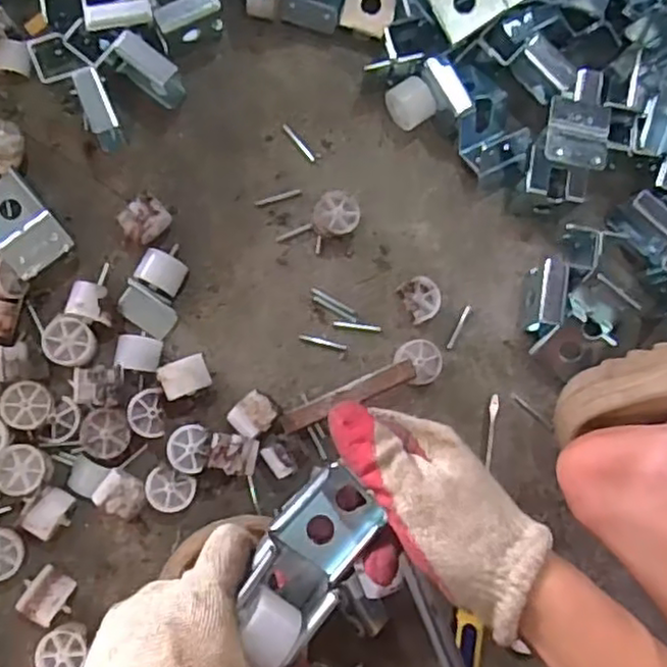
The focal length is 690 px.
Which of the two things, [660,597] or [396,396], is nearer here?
[660,597]

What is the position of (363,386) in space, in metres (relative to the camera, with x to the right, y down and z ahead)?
(0.022, 0.039, 0.512)

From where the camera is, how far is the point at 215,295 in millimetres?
544

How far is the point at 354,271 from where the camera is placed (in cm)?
55.8

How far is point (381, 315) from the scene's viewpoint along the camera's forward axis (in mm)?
555

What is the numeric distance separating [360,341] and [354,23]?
257 millimetres

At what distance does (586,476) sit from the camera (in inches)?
18.50

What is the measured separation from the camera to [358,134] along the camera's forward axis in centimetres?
57.0

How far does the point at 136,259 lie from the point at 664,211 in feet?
1.350

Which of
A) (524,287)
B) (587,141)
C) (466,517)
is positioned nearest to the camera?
(466,517)

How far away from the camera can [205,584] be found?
0.328 meters

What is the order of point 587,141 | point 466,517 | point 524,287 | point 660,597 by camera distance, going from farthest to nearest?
point 524,287 → point 587,141 → point 660,597 → point 466,517

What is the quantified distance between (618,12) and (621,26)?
0.034 feet

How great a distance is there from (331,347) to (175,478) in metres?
0.154

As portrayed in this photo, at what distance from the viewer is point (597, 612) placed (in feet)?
1.056

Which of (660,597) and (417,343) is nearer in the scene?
(660,597)

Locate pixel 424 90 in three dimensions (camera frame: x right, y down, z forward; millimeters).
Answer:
(72, -192, 548)

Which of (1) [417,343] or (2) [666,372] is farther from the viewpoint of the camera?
(1) [417,343]

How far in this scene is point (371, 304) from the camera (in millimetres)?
556

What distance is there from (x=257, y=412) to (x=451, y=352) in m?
0.162

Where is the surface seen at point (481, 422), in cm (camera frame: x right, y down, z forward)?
(11.7, 7.0, 54.8)

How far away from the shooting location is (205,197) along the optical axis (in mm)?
549

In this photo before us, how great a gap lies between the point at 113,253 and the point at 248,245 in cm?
10.4
